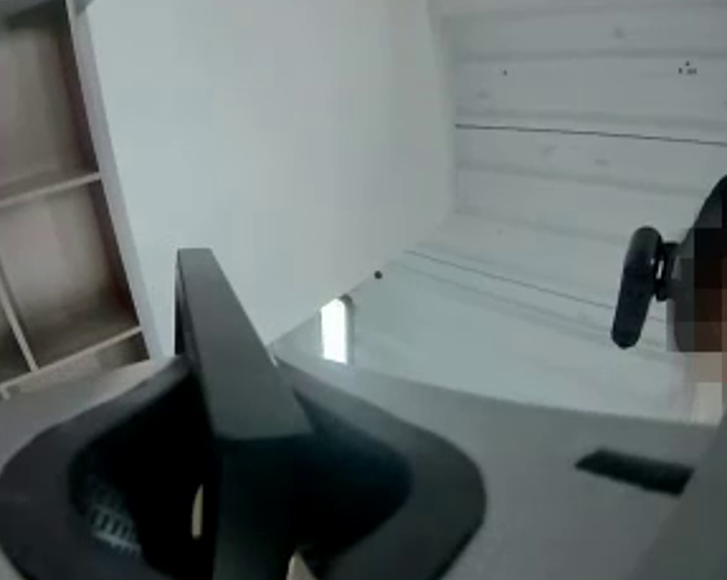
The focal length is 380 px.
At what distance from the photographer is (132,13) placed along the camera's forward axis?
0.51m

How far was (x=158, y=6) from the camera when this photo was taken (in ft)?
1.78

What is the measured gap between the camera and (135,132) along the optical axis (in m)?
0.62

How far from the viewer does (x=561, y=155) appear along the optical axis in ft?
5.39
